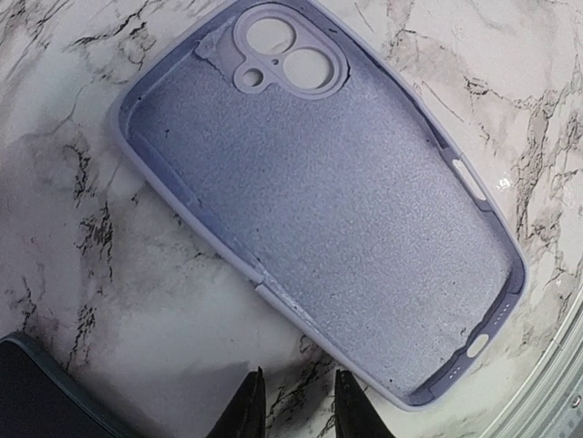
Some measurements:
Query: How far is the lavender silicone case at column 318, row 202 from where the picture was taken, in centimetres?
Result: 9 centimetres
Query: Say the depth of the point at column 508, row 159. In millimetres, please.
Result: 107 millimetres
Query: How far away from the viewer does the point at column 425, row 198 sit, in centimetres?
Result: 10 centimetres
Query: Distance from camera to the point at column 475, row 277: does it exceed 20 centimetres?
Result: no
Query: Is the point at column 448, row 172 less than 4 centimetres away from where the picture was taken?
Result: no
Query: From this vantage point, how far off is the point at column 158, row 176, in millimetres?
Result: 85 millimetres
